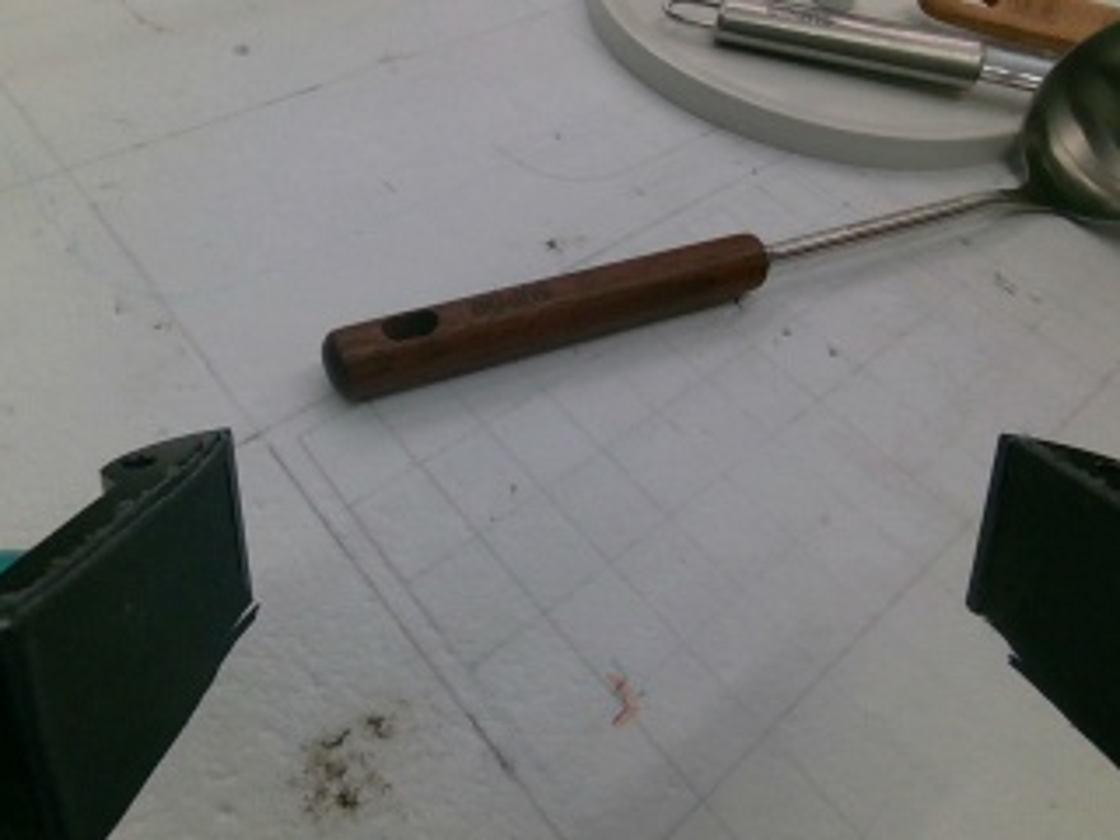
(1) How much is the width of the dark wooden handle? A rough figure will do.
Solution: 18 millimeters
(2) Work out how long the dark wooden handle is. A rough figure will do.
Solution: 127 millimeters
